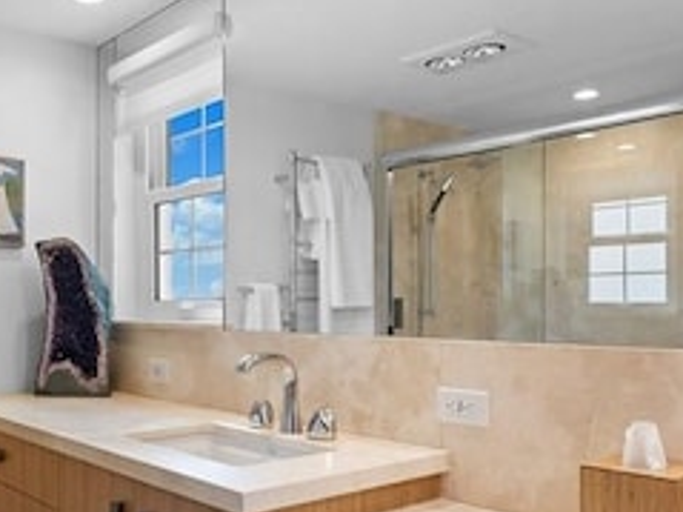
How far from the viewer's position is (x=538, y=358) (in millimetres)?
1631

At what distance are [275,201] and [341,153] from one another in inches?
9.7

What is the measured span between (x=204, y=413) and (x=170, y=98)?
1.04 m

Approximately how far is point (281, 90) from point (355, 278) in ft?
1.92

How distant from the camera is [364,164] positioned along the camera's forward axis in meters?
1.98

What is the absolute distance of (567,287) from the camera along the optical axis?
1621 millimetres

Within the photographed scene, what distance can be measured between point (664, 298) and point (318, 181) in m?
0.89

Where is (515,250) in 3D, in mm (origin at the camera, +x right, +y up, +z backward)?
(336, 3, -1705)

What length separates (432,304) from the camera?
1818 mm

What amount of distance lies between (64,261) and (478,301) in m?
1.47

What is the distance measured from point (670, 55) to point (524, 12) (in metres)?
0.31

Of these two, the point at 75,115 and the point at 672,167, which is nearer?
the point at 672,167

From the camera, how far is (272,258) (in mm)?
2177

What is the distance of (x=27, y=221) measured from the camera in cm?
263

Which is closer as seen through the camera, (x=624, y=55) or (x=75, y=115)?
(x=624, y=55)

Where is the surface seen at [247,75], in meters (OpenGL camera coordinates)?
(-0.29, 0.51, -2.27)

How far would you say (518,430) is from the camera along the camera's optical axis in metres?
1.64

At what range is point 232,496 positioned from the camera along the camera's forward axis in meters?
1.30

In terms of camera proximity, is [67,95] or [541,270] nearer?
[541,270]

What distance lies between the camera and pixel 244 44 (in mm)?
2274

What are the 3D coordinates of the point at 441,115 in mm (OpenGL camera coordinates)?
(200, 304, -1845)
